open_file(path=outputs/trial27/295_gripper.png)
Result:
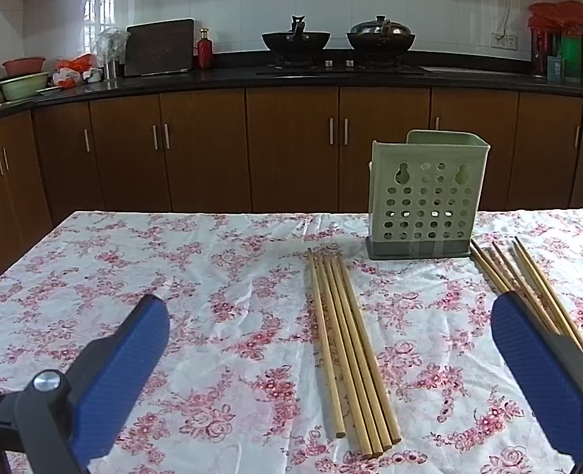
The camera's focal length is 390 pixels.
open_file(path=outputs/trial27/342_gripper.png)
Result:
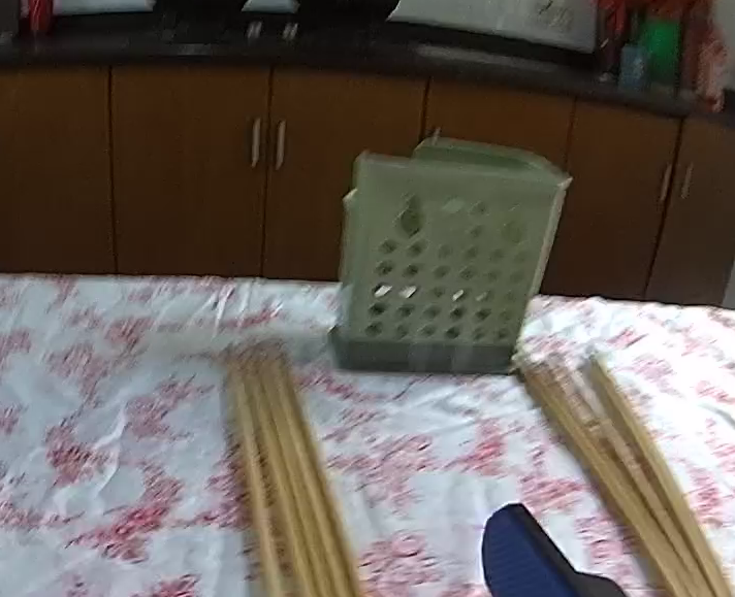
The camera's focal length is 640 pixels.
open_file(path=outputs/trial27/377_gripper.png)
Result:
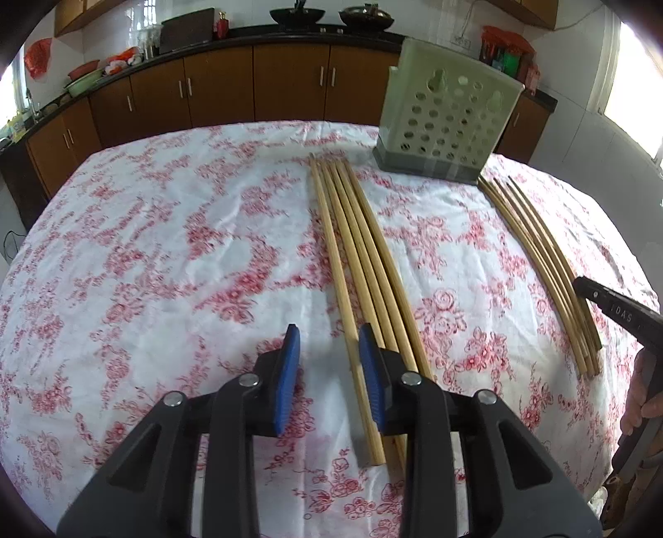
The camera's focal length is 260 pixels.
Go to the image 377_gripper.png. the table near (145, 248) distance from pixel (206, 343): 0.101 m.
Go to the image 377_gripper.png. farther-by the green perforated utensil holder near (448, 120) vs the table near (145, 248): 0.038 m.
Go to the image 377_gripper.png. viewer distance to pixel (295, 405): 0.112 m.
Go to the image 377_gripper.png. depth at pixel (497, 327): 0.148 m.
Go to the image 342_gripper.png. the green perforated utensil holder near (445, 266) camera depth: 0.401 m.
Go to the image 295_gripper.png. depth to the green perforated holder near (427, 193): 0.417 m.
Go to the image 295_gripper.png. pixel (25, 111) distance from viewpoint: 1.543 m.
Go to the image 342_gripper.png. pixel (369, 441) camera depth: 0.357 m.
